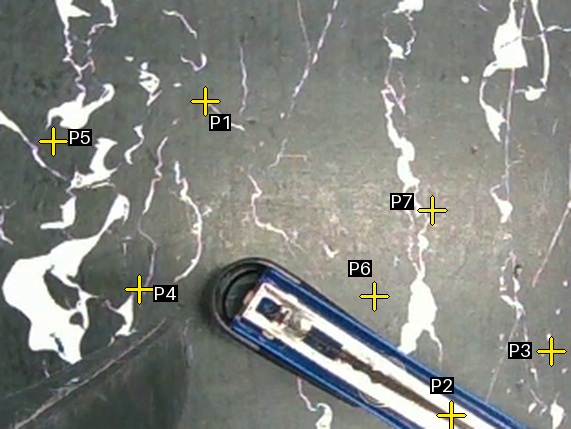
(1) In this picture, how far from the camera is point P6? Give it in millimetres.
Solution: 286 mm.
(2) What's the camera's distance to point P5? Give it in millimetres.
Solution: 276 mm.
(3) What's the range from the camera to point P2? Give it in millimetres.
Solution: 261 mm.
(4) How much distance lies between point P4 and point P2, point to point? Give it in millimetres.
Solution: 113 mm.
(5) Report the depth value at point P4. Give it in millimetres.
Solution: 276 mm.
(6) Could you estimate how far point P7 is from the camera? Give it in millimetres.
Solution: 290 mm.
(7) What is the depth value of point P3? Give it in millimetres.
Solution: 292 mm.
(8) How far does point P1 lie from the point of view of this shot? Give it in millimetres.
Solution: 283 mm.
